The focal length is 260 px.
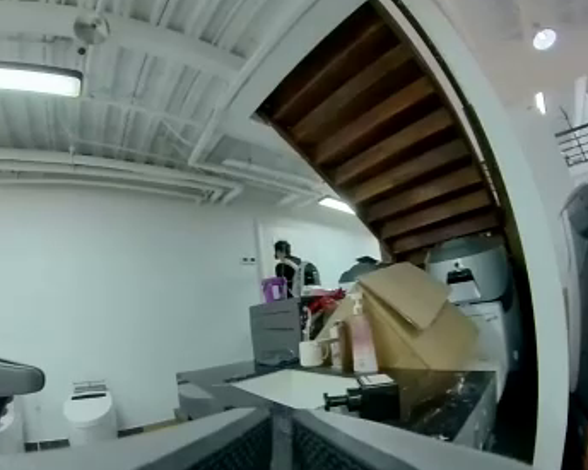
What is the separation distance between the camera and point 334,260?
4.16 m

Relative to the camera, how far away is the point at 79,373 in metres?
1.66

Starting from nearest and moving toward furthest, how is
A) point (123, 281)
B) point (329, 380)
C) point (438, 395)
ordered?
1. point (438, 395)
2. point (329, 380)
3. point (123, 281)

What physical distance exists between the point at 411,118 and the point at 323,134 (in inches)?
28.41

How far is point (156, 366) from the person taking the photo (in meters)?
2.10

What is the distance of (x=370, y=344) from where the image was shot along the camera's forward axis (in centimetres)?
75.0

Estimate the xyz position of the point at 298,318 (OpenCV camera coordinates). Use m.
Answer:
(0.023, 0.423, 1.259)

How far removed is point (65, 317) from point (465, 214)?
3815 mm

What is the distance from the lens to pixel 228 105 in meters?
1.91

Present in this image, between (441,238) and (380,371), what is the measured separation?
2204 mm

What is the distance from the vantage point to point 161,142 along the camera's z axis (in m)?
2.45

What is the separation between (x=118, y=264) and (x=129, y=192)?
803 millimetres

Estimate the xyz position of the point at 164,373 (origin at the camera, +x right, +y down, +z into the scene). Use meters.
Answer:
(-1.284, 1.329, 2.129)

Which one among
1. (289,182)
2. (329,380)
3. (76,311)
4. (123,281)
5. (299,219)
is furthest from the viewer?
(299,219)

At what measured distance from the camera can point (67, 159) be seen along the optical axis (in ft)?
5.98

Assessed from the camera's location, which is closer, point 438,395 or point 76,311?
point 438,395

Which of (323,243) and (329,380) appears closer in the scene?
(329,380)

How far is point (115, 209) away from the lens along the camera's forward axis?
2.39m

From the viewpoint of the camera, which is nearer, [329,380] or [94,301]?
[329,380]

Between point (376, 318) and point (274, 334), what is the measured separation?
79.2 centimetres

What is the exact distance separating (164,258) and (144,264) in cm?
22.3

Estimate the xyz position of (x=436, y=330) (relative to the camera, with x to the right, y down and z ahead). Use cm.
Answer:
(48.7, 30.7, 77.0)

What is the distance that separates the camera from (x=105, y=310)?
2.01 meters
